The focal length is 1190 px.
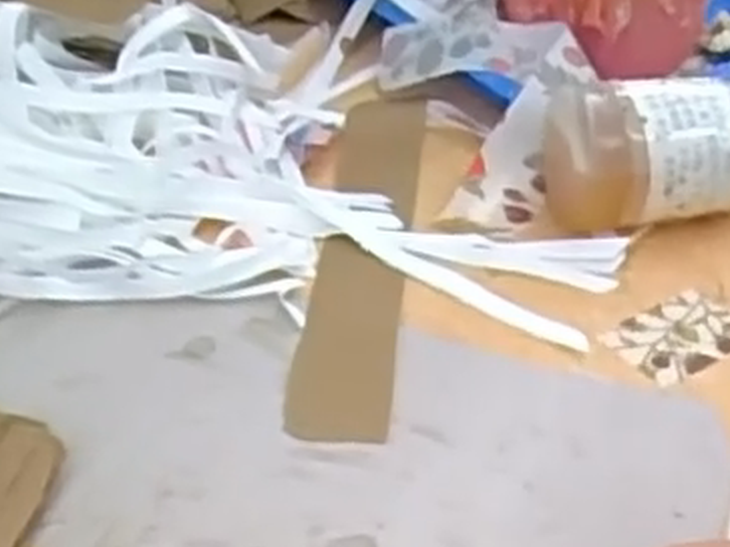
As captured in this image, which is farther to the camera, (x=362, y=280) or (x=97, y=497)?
(x=362, y=280)

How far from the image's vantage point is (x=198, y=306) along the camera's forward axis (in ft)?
1.657

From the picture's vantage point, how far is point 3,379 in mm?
470

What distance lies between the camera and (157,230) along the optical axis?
0.539m

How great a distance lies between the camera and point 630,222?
21.03 inches

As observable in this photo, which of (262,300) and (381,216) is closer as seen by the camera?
(262,300)

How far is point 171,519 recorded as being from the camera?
1.371ft

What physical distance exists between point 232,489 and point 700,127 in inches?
9.83

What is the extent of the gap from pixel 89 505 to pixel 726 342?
0.833 ft

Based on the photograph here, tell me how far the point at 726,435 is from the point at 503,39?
26.3cm

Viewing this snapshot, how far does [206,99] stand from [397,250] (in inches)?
4.98

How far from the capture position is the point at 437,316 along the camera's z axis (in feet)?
1.652

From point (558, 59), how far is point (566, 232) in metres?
0.088

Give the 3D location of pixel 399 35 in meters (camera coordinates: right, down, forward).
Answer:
(0.019, -0.130, 0.645)

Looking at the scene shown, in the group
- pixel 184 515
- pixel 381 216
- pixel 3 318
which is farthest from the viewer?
pixel 381 216

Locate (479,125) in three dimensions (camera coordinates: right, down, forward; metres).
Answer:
(0.058, -0.075, 0.605)

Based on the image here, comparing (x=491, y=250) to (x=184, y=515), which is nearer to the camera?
(x=184, y=515)

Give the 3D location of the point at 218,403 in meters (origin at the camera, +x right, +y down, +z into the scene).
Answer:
(-0.057, 0.051, 0.466)

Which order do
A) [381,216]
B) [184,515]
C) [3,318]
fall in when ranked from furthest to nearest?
[381,216] > [3,318] > [184,515]

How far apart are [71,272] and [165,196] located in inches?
2.42

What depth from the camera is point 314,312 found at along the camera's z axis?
1.657 ft

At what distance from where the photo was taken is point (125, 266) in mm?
507

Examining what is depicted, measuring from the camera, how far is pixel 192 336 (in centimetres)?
49.3
